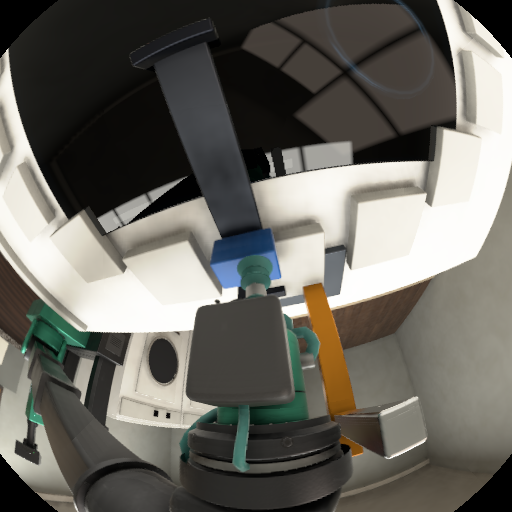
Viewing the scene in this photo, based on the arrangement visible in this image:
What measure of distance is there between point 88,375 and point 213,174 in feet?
6.522

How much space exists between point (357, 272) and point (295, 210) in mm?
139

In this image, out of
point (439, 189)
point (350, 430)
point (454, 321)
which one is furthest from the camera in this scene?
point (454, 321)

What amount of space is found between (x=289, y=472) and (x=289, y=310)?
27.0cm

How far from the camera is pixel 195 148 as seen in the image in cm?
12.2

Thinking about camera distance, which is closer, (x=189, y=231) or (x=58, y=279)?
(x=189, y=231)

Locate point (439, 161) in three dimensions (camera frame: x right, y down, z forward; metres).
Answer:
(0.181, -0.093, 0.115)

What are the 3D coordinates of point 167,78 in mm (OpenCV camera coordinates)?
(-60, -120, 83)

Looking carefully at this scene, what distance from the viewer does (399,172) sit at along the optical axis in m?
0.147

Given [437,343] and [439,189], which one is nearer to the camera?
[439,189]

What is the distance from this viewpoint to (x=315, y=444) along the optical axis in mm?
37

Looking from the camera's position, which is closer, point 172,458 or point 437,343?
point 437,343

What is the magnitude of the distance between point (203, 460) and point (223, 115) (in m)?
0.177

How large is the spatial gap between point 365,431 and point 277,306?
0.064 m

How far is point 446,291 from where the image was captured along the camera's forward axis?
5.253ft

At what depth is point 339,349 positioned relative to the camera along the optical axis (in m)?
0.156

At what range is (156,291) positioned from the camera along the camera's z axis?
0.713 feet

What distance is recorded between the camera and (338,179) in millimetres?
157

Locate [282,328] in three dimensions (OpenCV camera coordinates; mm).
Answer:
(8, 22, 57)

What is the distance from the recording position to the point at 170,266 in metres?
0.190

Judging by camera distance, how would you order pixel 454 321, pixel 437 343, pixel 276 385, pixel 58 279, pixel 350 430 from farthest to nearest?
pixel 437 343 → pixel 454 321 → pixel 58 279 → pixel 350 430 → pixel 276 385

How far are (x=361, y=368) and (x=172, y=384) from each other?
3220 mm

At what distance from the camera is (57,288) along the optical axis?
0.822 feet
